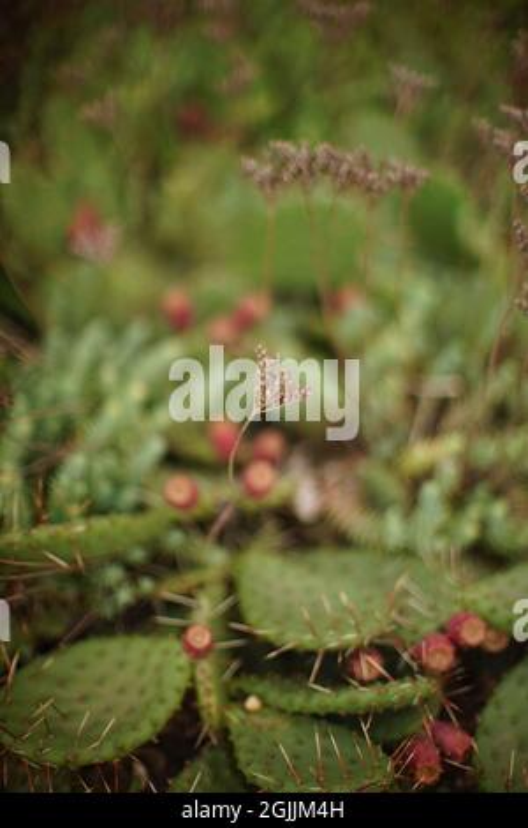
[request] Determine the physical width of the red cactus fruit at pixel <421, 760>.
1) 32 mm 2) 19 mm 3) 95 mm 4) 55 mm
[reply] 2
[request] Estimate the real-world distance between the red cactus fruit at pixel <421, 760> and the green cactus pad at pixel <342, 598>.
1) 91 mm 2) 37 mm 3) 58 mm
[reply] 1
[request] What's the biggest dimension of the green cactus pad at pixel <342, 598>?
1) 114 mm 2) 23 mm 3) 39 mm 4) 67 mm
[reply] 1
